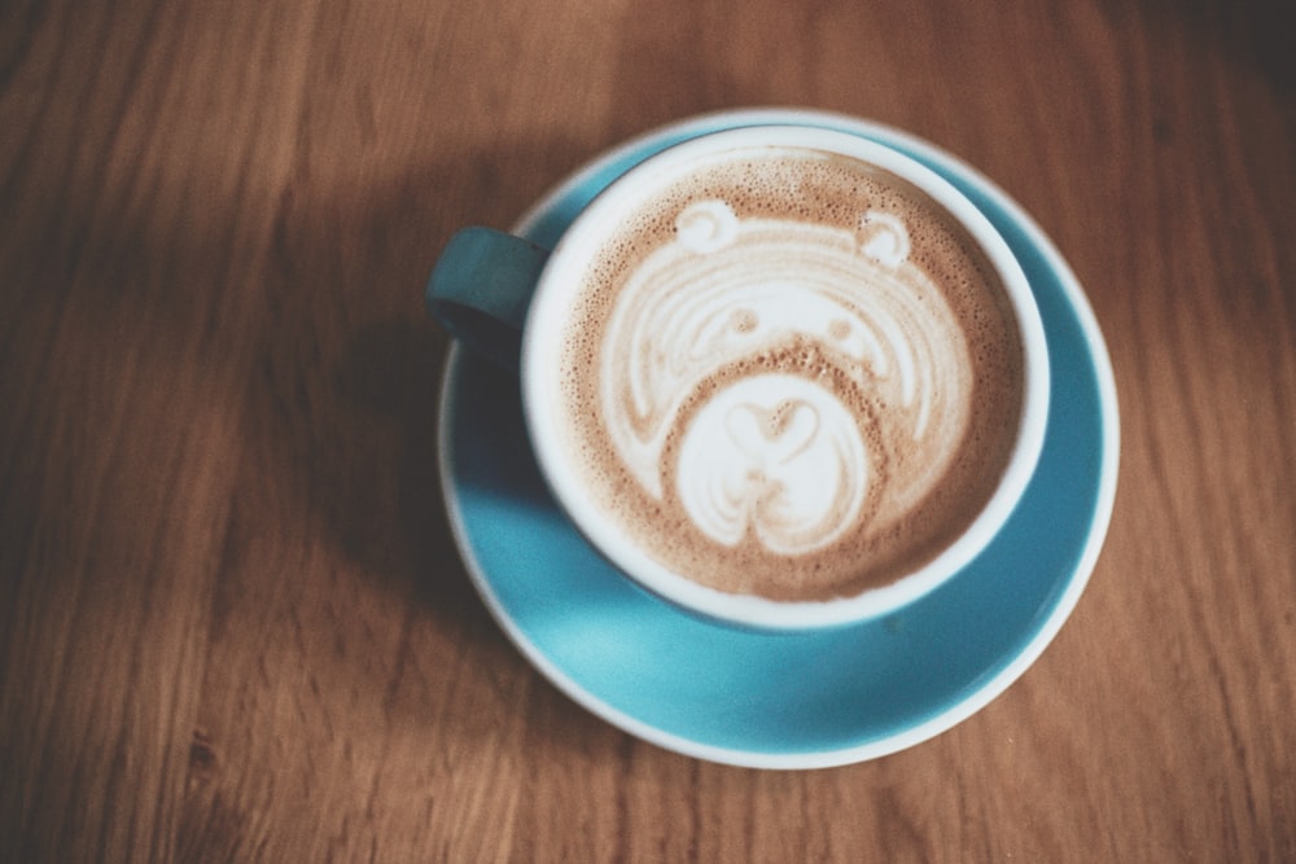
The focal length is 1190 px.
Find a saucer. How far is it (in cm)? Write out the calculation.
Position in the image: (786, 670)
Edge pixels: (474, 582), (1112, 499)
Size in the image = √((1112 - 474)² + (582 - 499)²) = 643 px
True size ≈ 13.7 cm
Distance from the camera = focal length × true size / size in the image = 1190 × 13.7 / 643 = 25.4 cm
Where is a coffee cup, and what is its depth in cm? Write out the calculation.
Position in the image: (769, 373)
Edge pixels: (432, 280), (1038, 446)
Size in the image = √((1038 - 432)² + (446 - 280)²) = 628 px
True size ≈ 12.7 cm
Distance from the camera = focal length × true size / size in the image = 1190 × 12.7 / 628 = 24.1 cm
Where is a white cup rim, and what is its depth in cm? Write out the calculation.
Position in the image: (751, 602)
Edge pixels: (525, 358), (1042, 420)
Size in the image = √((1042 - 525)² + (420 - 358)²) = 521 px
True size ≈ 10.1 cm
Distance from the camera = focal length × true size / size in the image = 1190 × 10.1 / 521 = 23.1 cm
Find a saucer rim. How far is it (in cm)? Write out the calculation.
Position in the image: (966, 698)
Edge pixels: (727, 761), (893, 128)
Size in the image = √((893 - 727)² + (761 - 128)²) = 654 px
True size ≈ 13.7 cm
Distance from the camera = focal length × true size / size in the image = 1190 × 13.7 / 654 = 24.9 cm
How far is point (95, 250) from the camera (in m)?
0.293
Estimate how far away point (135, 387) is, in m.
0.286
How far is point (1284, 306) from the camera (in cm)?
28.0
